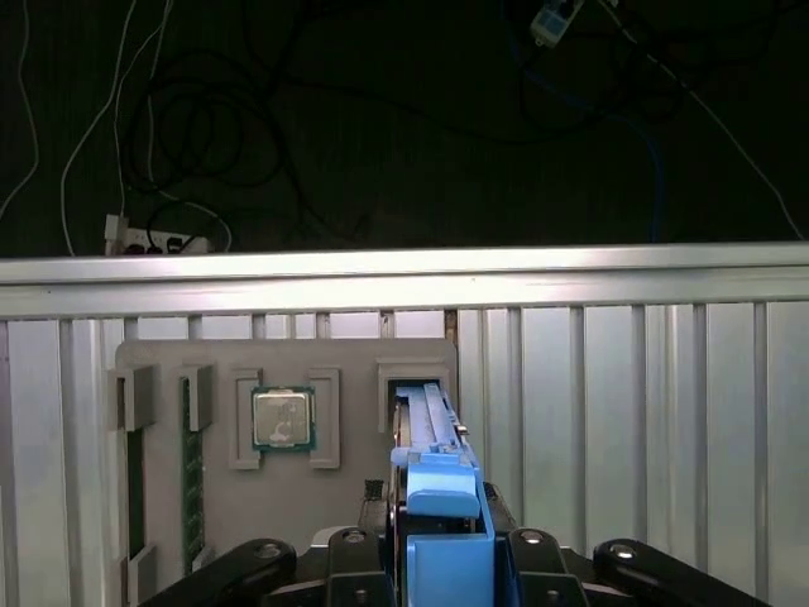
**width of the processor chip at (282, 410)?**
1.3 in

